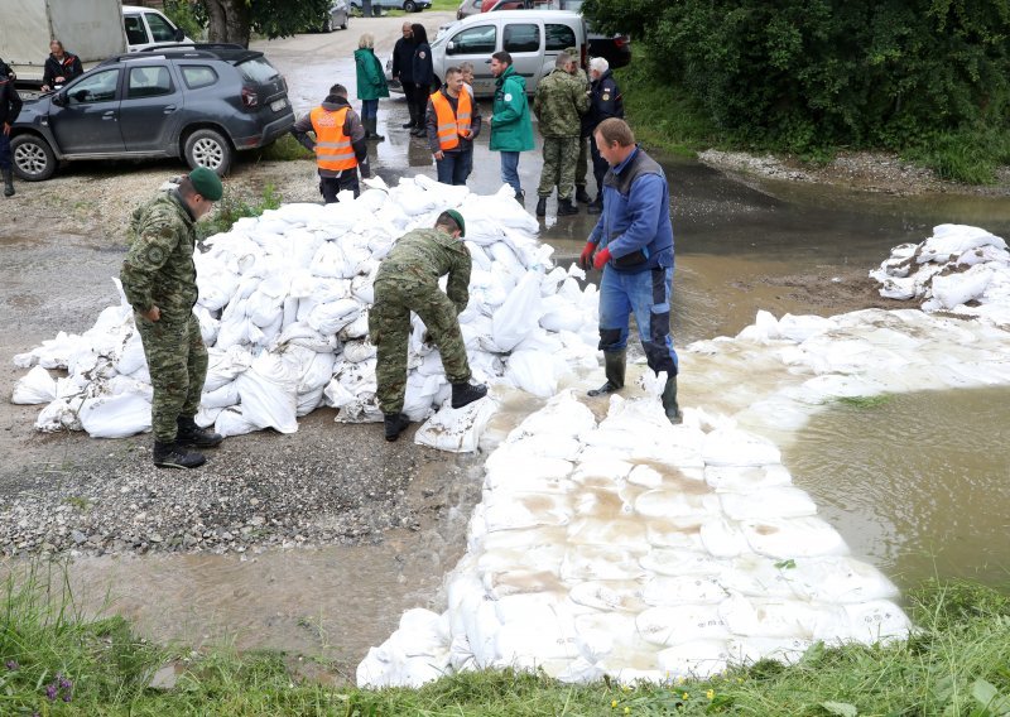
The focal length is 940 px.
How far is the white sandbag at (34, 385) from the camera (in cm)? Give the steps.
Edges: (13, 385), (56, 385)
True span ≈ 29.1 cm
Span in pixels = 56 - 13 = 43 px
Distance from the camera = focal length · true span / span in pixels = 940 · 29.1 / 43 = 636.1 cm
